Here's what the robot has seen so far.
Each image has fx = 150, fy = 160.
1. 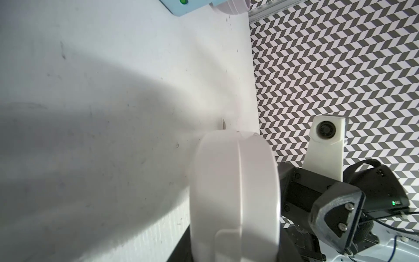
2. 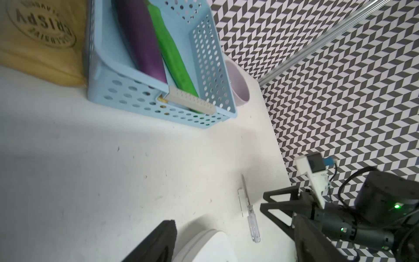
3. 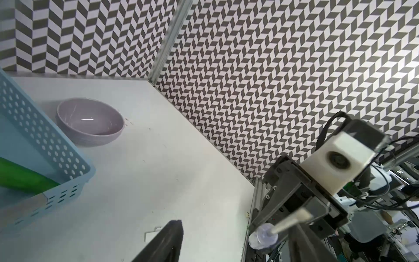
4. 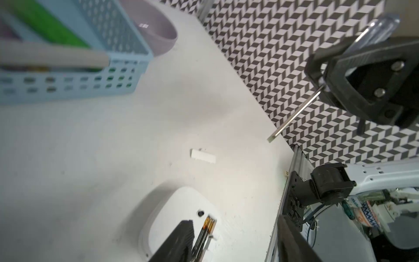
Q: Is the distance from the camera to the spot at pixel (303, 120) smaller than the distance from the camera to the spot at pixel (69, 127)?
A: no
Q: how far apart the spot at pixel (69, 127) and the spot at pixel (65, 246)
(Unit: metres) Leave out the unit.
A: 0.128
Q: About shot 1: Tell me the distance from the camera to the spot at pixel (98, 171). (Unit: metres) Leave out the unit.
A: 0.090
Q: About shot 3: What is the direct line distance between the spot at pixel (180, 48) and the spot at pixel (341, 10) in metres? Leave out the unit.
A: 0.606
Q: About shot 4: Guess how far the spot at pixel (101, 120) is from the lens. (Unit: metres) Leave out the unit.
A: 0.218
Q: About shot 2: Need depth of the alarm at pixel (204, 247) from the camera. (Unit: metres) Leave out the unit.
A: 0.192
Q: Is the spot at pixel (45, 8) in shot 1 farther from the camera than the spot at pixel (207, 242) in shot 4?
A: no
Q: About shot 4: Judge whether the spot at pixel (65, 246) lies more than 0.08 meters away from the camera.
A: yes
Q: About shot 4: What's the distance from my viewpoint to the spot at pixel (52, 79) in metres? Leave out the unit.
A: 0.163
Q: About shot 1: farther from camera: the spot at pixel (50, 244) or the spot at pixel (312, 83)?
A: spot at pixel (312, 83)
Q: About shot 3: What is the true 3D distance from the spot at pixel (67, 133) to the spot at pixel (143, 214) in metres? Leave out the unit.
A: 0.223
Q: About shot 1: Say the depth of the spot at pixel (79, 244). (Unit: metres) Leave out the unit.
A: 0.079
